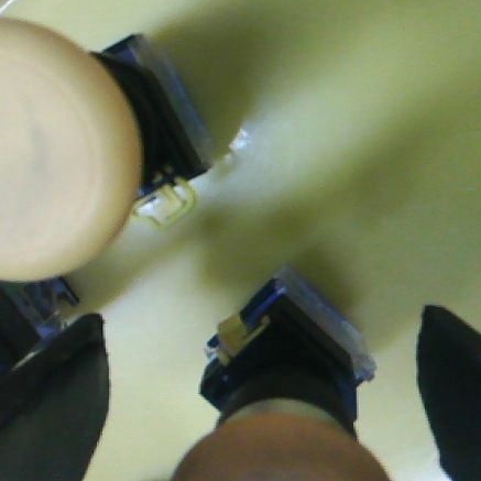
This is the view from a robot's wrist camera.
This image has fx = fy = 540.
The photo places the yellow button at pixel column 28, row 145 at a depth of 0.076 m.
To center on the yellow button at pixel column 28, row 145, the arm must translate left.
